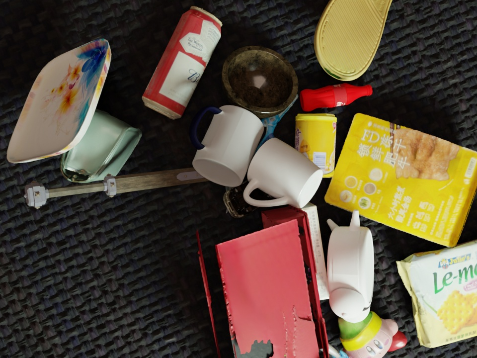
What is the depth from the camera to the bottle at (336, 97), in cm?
75.7
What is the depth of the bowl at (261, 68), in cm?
72.8
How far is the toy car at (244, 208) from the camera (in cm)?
73.3
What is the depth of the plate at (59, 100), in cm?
65.7
